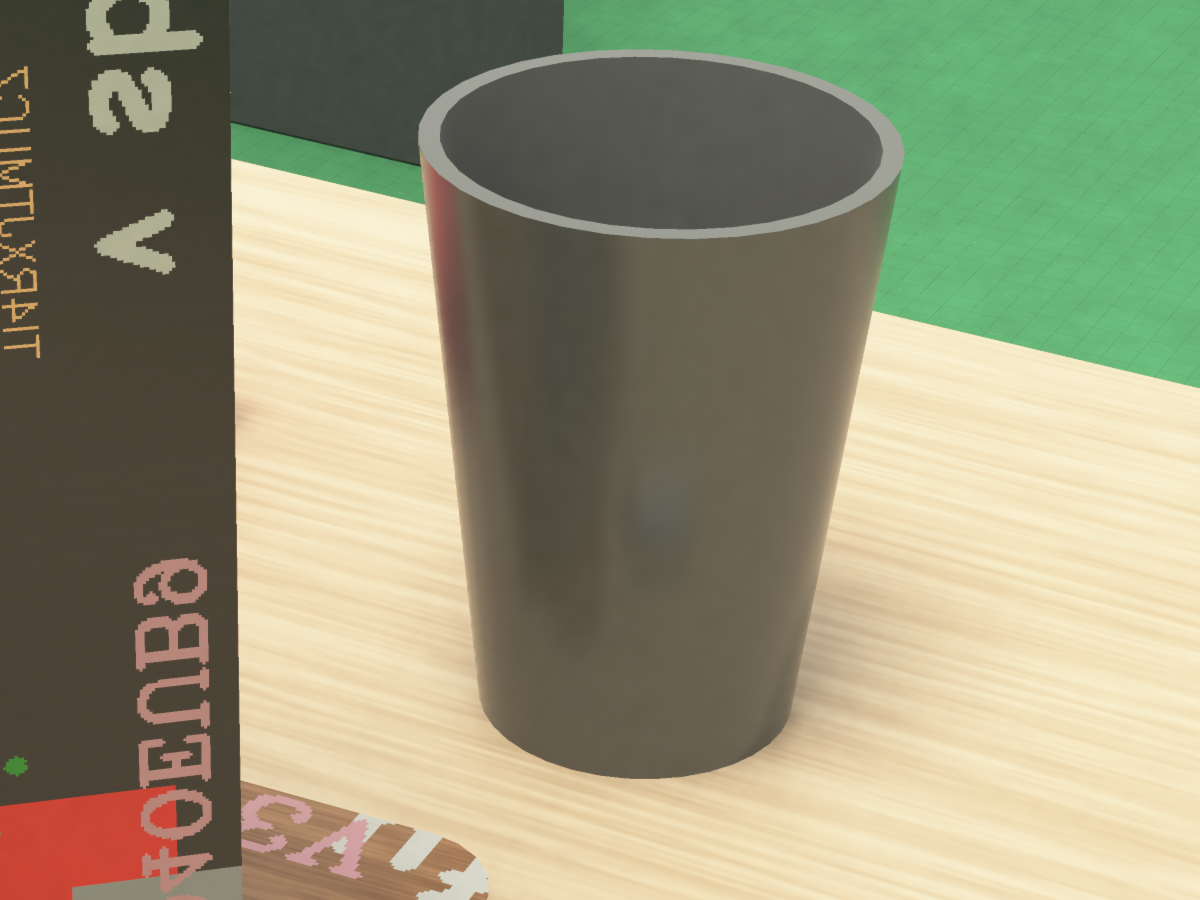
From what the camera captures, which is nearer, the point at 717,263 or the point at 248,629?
the point at 717,263

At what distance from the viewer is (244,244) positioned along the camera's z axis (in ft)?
2.203

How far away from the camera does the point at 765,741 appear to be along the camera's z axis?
0.520m

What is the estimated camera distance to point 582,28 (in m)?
3.020

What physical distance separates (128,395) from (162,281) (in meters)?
0.012

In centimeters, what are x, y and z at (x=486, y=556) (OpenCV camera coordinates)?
(-1.6, 1.5, 50.4)

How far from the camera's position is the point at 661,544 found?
0.488 meters

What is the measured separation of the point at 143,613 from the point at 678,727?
16.3 cm

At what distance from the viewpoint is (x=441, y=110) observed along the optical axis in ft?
1.629

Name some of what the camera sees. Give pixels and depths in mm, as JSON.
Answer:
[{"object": "cup", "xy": [649, 386], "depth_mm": 473}]

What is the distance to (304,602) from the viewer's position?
1.814 ft

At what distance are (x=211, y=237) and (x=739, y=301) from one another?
5.53 inches

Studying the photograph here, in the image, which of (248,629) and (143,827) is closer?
(143,827)

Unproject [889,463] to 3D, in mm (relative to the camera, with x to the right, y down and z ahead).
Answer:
(49, 2, 601)

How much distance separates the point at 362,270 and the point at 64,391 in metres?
0.322

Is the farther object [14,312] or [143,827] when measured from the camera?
[143,827]

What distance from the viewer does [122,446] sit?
1.137 feet

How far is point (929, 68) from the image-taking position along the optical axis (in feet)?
9.728
